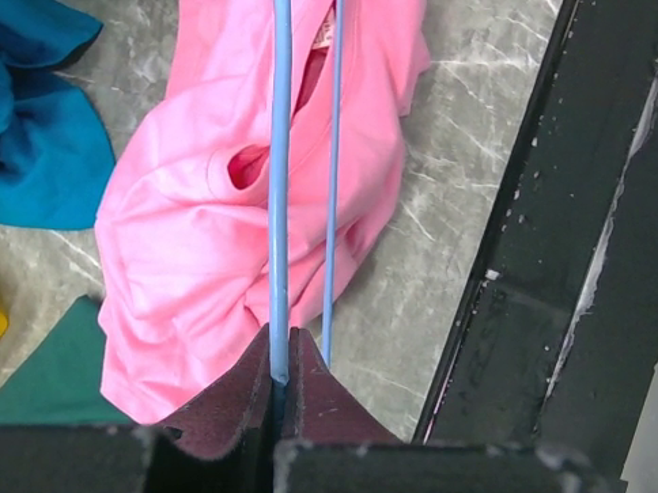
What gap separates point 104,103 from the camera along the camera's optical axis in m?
0.43

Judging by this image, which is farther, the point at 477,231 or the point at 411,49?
the point at 477,231

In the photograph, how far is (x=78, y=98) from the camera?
419 mm

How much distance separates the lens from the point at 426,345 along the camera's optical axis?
0.37 meters

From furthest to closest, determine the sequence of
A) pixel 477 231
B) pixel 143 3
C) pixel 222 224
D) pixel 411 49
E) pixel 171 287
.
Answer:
pixel 143 3 > pixel 477 231 > pixel 411 49 > pixel 171 287 > pixel 222 224

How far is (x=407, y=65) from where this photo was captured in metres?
0.34

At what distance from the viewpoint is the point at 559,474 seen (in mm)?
32

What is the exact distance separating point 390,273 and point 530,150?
12.8 cm

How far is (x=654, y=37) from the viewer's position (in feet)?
1.21

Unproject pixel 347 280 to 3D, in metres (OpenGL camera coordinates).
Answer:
(0.012, -0.023, -0.349)

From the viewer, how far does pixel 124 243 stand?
32.9 centimetres

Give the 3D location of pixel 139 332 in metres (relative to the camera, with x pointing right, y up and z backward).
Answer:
(-0.131, -0.059, -0.360)

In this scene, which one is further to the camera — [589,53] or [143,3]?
[143,3]

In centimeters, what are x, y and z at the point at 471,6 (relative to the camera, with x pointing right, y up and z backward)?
(10.2, 17.4, -39.6)

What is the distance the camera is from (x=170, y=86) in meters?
0.42

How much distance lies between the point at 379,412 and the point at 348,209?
15.1 centimetres

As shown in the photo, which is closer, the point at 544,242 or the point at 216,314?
the point at 216,314

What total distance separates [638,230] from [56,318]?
0.43 meters

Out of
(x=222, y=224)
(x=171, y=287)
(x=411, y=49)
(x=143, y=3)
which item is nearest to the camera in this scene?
(x=222, y=224)

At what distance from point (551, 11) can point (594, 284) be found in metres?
0.19

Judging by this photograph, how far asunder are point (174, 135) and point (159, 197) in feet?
0.21

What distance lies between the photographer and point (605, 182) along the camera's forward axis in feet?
1.19

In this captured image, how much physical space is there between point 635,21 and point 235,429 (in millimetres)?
413
